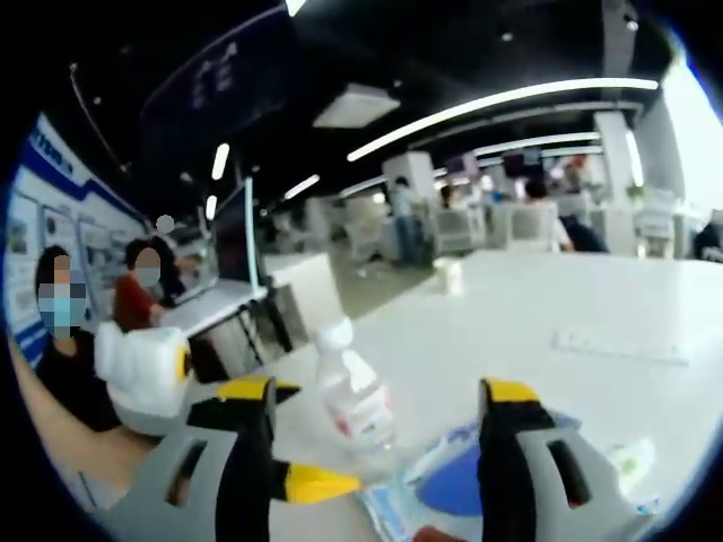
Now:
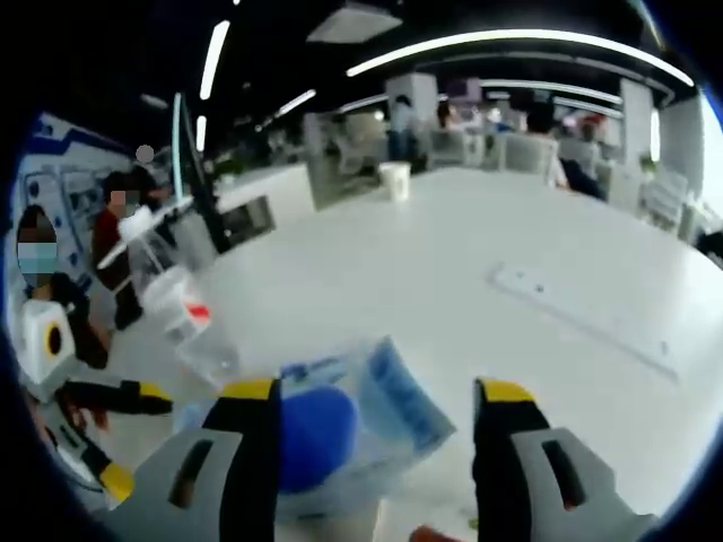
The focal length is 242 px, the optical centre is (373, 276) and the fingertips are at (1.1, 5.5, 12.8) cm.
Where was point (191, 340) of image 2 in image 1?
[380, 431]
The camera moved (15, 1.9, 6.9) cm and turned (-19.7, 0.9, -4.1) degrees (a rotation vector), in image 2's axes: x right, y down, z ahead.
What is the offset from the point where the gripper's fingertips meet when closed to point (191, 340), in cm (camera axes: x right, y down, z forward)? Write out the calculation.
Match in image 1: (380, 431)
Lens distortion: too large to triangulate
Depth by eye ≈ 15.7 cm
Right of the camera ≈ -15.5 cm
Down from the camera ≈ 5.4 cm
From the fingertips = (right, down, depth) − fingertips = (-15.5, 5.4, 15.7) − (1.1, 5.5, 12.8) = (-16.6, -0.1, 2.9) cm
If I closed now, would that point be between the fingertips? no
